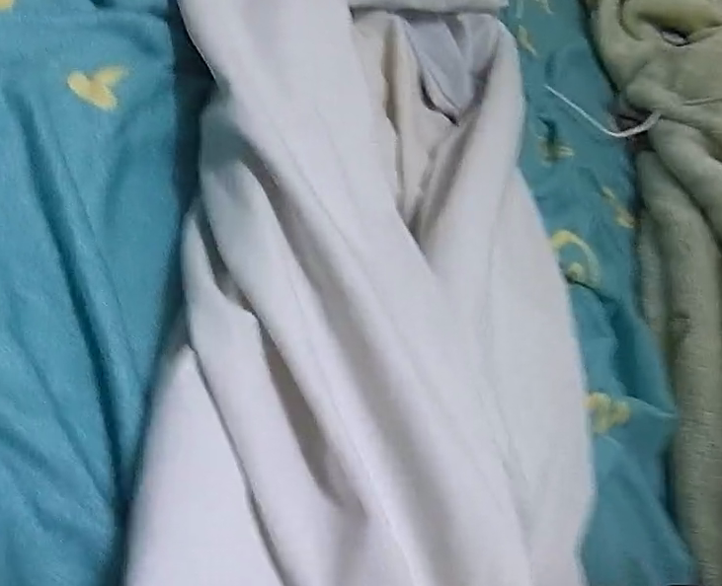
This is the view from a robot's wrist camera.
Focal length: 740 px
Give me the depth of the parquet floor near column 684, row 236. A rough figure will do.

not in the image

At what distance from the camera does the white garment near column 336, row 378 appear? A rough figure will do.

20 cm

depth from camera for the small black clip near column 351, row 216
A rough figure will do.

not visible

